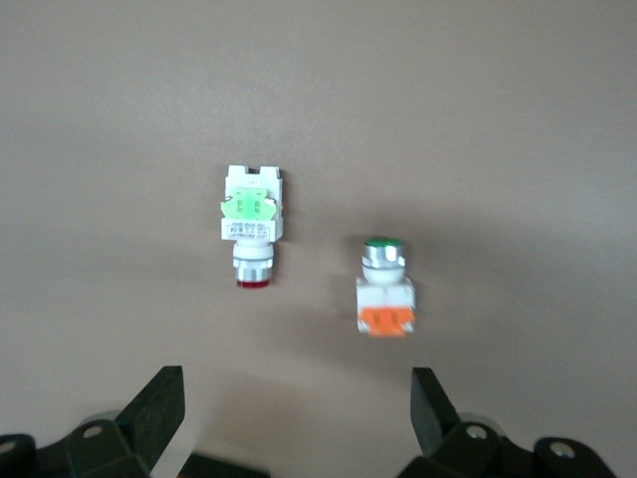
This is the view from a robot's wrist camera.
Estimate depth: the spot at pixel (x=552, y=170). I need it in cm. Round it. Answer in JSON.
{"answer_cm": 26}
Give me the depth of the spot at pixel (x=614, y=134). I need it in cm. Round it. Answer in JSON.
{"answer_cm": 25}
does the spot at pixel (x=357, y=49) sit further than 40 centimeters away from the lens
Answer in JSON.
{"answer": false}
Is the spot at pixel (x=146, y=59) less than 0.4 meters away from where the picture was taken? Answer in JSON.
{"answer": true}
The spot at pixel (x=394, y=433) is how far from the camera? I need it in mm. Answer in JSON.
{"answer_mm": 300}
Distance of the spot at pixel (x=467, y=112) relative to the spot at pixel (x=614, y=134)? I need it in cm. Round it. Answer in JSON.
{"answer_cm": 10}
